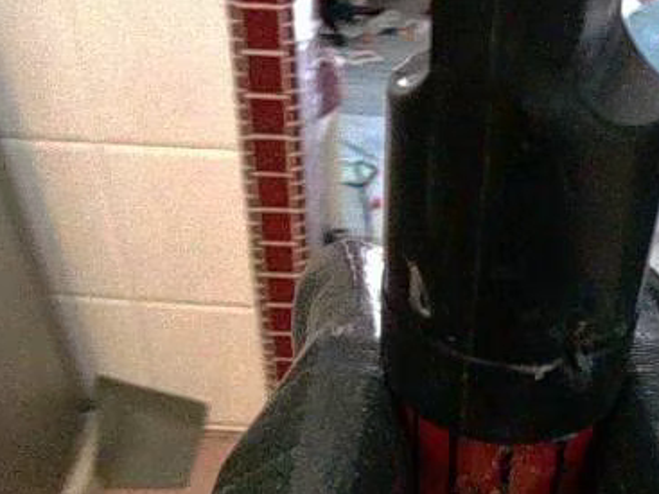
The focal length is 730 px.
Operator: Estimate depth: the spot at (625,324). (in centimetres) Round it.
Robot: 6 centimetres.
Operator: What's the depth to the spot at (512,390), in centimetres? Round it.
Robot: 6 centimetres.
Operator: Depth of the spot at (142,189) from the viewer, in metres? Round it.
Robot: 0.94 metres.
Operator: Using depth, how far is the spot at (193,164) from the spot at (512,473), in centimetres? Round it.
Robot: 87 centimetres.
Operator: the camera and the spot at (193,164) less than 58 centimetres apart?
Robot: No.
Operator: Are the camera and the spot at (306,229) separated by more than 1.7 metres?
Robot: No.
